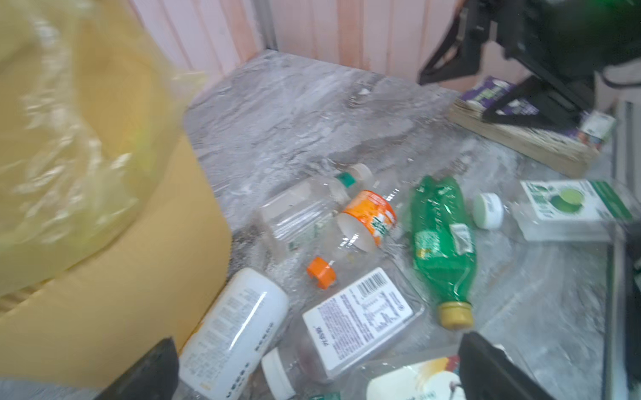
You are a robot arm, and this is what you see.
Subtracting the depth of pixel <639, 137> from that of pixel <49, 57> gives -305 millimetres.
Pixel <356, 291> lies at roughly 287 millimetres from the camera.
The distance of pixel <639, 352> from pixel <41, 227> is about 438 millimetres.
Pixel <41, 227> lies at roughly 114 millimetres from the camera.
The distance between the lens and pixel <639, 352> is 261 millimetres.
